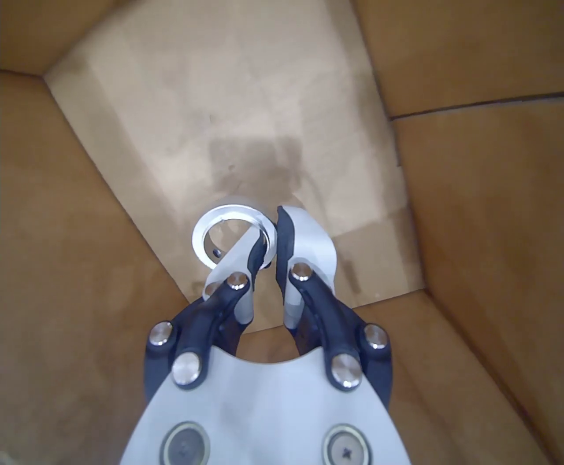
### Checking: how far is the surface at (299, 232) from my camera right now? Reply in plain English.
It's roughly 0.099 metres from the lens.

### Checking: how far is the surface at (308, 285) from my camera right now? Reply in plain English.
It's roughly 0.081 metres from the lens.

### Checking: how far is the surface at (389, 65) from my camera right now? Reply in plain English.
It's roughly 0.105 metres from the lens.

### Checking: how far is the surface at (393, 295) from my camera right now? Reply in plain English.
It's roughly 0.190 metres from the lens.

